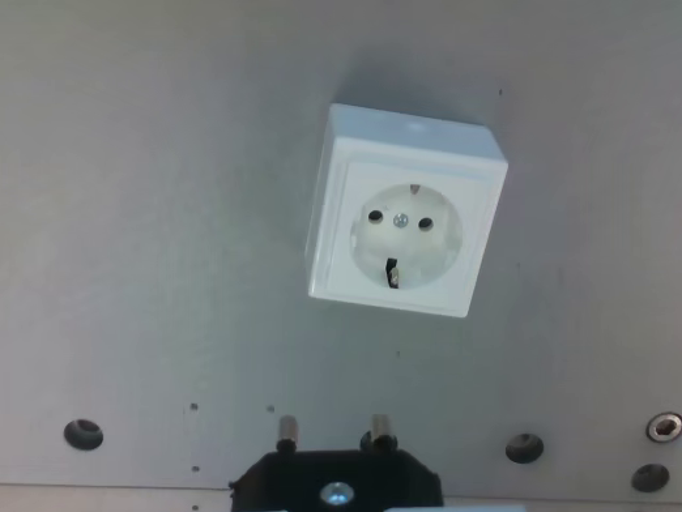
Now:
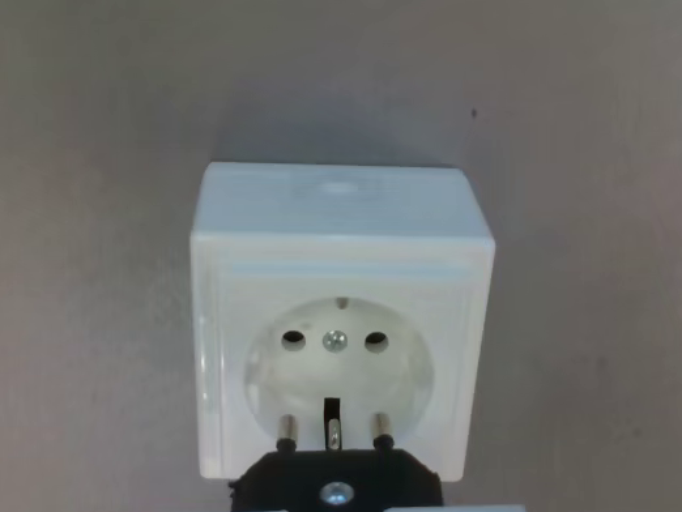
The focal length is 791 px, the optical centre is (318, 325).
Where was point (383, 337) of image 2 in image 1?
[430, 222]
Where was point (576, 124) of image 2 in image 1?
[563, 107]
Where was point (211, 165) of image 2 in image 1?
[333, 105]
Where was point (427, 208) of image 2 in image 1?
[469, 143]
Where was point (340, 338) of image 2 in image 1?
[403, 220]
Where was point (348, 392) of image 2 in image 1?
[402, 255]
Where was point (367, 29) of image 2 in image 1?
[442, 31]
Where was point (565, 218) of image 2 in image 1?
[548, 168]
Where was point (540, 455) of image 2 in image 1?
[512, 332]
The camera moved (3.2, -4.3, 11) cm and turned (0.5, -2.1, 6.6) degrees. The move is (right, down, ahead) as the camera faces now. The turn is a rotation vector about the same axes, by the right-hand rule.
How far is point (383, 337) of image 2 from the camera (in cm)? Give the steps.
In image 1: (430, 222)
Lens distortion: small
With the camera's turn undone = (430, 222) rotated by (-0.5, 2.1, -6.6) degrees = (447, 215)
Parallax in y = 215 - 337 = -122 px
Pixels from centre = 215 - 325 = -110 px
Depth = (focal length * move down - pixels from centre * move ahead) / parallax = (791 * (-4.3) - (-110) * 11) / (-122) = (-3401.3 - (-1210)) / (-122) = -2191.3 / (-122) = 18.0 cm
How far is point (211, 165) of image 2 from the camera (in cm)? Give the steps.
In image 1: (333, 105)
Lens distortion: small
With the camera's turn undone = (333, 105) rotated by (-0.5, 2.1, -6.6) degrees = (337, 110)
Parallax in x = 337 - 211 = 126 px
Pixels from centre = 337 - 318 = 19 px
Depth = (focal length * move right - pixels from centre * move ahead) / parallax = (791 * 3.2 - 19 * 11) / 126 = (2531.2 - 209) / 126 = 2322.2 / 126 = 18.4 cm
